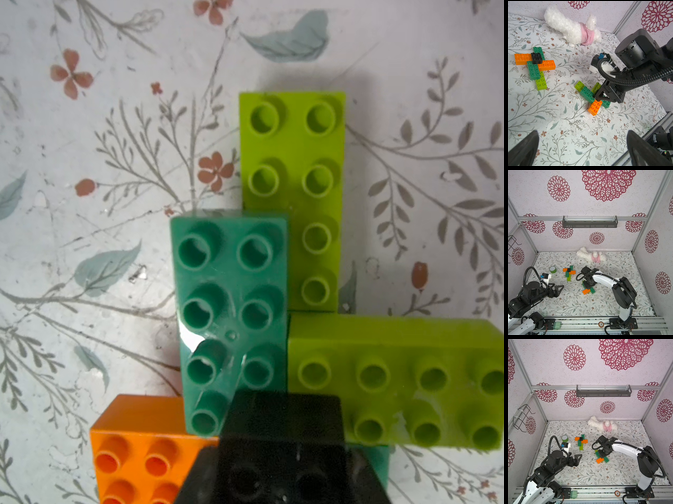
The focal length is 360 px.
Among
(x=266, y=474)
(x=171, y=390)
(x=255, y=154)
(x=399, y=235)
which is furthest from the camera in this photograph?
(x=171, y=390)

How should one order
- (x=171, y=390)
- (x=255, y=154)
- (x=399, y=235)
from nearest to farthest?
(x=255, y=154)
(x=399, y=235)
(x=171, y=390)

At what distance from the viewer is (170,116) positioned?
0.13m

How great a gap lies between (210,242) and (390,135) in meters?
0.07

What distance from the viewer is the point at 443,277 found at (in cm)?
12.7

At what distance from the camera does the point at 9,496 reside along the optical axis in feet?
0.60

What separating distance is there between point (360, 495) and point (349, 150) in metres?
0.10

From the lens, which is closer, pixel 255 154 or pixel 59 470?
pixel 255 154

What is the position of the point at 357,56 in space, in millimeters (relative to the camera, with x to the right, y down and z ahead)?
(35, -60, 118)

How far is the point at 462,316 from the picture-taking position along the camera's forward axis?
0.13 m

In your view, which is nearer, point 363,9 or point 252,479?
point 252,479

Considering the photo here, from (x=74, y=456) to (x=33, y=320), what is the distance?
0.210 ft

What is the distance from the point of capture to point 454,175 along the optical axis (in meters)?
0.12

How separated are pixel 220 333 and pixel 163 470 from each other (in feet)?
0.17

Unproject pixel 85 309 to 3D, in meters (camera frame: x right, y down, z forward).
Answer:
(-0.068, 0.022, 0.153)

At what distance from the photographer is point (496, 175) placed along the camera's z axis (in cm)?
11.7

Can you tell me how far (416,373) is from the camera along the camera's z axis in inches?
3.66

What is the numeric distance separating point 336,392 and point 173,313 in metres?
0.07

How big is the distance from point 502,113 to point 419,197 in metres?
0.04

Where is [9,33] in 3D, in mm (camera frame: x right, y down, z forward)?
(-83, -71, 135)

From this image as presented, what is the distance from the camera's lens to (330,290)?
0.362 ft

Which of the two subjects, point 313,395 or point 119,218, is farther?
point 119,218

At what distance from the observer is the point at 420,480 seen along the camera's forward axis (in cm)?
14.6
